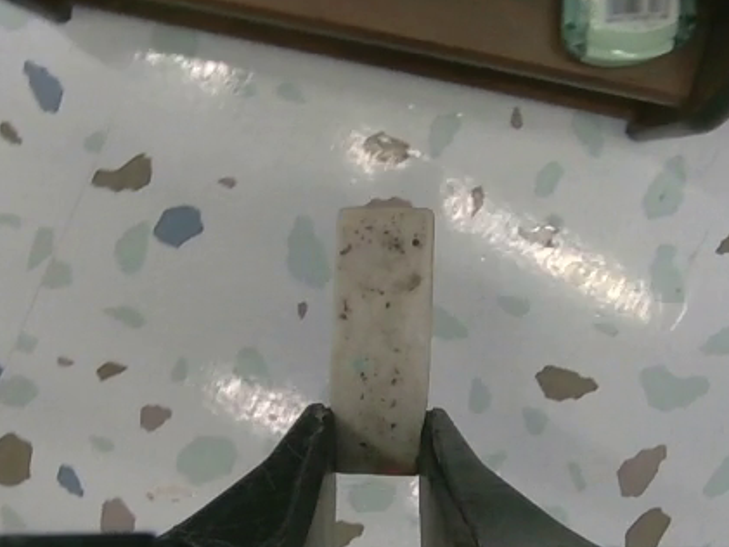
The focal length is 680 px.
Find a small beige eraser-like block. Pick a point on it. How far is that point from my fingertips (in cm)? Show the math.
Where the fingertips would meet: at (377, 423), depth ≈ 14.9 cm
Small beige eraser-like block: at (383, 243), depth ≈ 14.1 cm
Forward = object depth − fingertip depth = 14.1 − 14.9 = -0.8 cm
Right of the fingertips ≈ 0.1 cm
Down from the fingertips ≈ -3.8 cm
Straight-line distance = √(forward² + right² + down²) = √((-0.8)² + 0.1² + (-3.8)²) = 3.9 cm
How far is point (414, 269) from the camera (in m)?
0.14
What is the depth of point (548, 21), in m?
0.16
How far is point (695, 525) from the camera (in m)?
0.23
